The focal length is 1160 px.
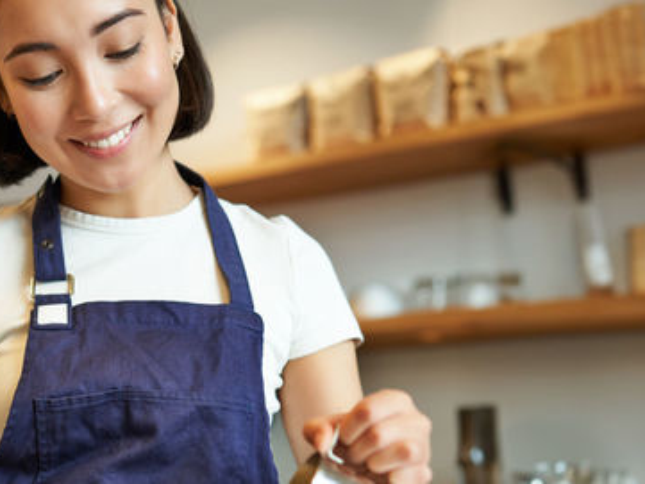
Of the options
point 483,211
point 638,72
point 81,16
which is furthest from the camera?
point 483,211

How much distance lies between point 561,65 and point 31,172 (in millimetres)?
1729

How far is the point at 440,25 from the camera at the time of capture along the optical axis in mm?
3180

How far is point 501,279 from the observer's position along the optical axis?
2908 millimetres

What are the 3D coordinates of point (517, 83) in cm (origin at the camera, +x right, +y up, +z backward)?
(46, 38, -274)

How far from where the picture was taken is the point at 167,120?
1085 millimetres

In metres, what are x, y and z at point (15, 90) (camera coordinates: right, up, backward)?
(-0.27, 0.13, -1.03)

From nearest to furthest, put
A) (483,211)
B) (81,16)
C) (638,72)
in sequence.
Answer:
(81,16) → (638,72) → (483,211)

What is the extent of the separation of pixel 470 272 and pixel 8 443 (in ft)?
7.11

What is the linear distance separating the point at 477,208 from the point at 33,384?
217cm

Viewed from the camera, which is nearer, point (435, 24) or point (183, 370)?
point (183, 370)

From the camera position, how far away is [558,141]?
110 inches

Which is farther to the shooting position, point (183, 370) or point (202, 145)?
point (202, 145)

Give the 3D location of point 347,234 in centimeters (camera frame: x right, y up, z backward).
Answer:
(7, 2, -337)

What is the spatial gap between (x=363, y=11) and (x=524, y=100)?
2.53 ft

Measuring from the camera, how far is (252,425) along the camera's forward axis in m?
1.10

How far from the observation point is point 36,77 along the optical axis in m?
1.02

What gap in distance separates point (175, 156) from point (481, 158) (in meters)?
1.20

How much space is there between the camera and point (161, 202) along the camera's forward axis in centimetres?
116

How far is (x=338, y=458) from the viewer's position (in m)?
0.90

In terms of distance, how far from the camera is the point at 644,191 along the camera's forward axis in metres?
2.81

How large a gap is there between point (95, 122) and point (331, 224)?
240cm
